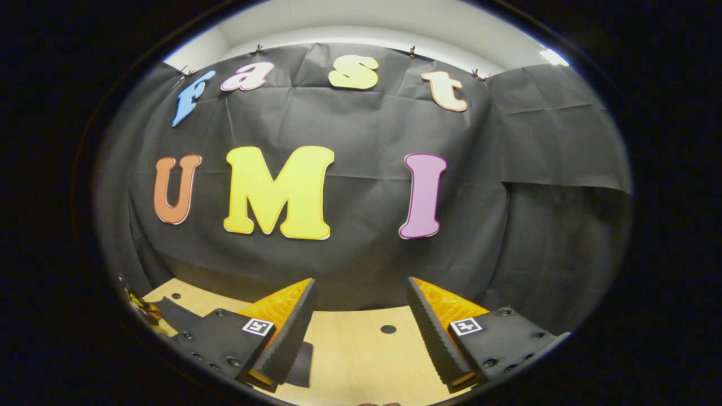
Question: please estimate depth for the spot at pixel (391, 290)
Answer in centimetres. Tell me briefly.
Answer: The range from the camera to the spot at pixel (391, 290) is 65.9 centimetres.

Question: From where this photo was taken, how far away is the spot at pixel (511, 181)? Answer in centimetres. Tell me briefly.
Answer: In camera coordinates, the spot at pixel (511, 181) has a depth of 63.2 centimetres.

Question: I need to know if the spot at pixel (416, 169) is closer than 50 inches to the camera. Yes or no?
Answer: Yes

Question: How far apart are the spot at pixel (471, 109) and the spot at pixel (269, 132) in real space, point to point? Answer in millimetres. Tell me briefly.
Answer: distance from the spot at pixel (471, 109) to the spot at pixel (269, 132) is roughly 893 millimetres

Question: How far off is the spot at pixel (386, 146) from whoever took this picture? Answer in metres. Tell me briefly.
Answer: The spot at pixel (386, 146) appears at a camera distance of 0.611 metres.

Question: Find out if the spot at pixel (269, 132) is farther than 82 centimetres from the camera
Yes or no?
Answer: No

